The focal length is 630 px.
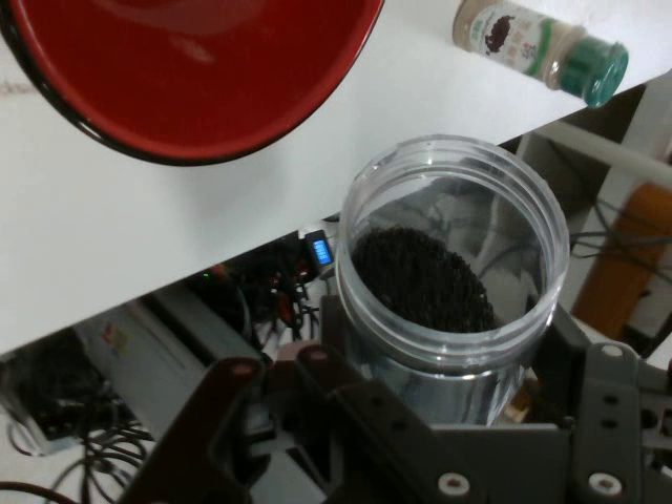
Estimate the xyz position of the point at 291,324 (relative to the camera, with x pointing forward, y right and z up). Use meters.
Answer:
(0.730, -0.052, -0.085)

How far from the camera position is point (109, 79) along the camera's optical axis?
21.5 cm

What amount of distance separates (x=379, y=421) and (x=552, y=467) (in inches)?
1.19

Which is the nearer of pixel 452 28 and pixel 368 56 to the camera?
pixel 368 56

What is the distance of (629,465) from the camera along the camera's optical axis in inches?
3.99

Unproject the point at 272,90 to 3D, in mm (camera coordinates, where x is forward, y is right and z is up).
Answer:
(260, -26, 66)

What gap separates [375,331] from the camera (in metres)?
0.163

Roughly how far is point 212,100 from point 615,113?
1.262 metres

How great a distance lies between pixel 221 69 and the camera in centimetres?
25.9

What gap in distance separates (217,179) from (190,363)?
13.76 inches

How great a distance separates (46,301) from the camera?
29.3cm

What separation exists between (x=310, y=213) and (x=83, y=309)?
14.8 cm

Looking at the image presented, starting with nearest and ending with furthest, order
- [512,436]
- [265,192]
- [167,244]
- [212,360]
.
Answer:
[512,436] < [167,244] < [265,192] < [212,360]

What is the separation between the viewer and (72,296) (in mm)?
302

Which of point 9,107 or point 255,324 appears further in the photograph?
point 255,324

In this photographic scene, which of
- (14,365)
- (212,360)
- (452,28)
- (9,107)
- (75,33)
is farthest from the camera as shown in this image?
(14,365)

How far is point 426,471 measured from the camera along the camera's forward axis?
0.319 feet

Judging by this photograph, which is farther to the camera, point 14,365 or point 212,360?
point 14,365

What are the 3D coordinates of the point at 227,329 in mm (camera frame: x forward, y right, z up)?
(667, -115, -82)

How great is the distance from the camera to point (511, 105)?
20.35 inches

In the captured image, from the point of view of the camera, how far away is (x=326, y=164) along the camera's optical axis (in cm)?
38.5

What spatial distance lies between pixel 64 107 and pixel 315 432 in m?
0.124

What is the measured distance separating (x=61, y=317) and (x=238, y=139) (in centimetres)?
13.2
